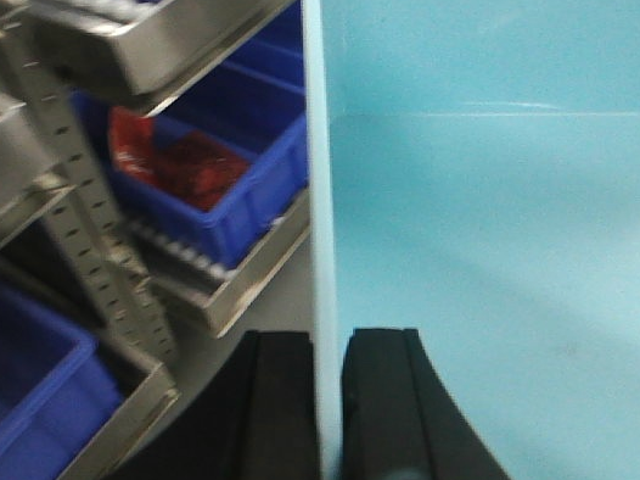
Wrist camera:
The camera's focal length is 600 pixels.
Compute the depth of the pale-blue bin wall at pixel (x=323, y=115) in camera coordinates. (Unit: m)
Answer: Approximately 0.137 meters.
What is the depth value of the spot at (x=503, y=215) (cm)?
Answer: Approximately 21.8 centimeters.
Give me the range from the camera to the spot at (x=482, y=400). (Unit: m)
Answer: Approximately 0.183 meters.
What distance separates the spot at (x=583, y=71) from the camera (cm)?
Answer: Approximately 23.2 centimeters.
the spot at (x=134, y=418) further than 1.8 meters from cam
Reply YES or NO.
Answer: NO.
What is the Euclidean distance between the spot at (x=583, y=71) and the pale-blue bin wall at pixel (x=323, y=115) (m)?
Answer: Approximately 0.144 meters.
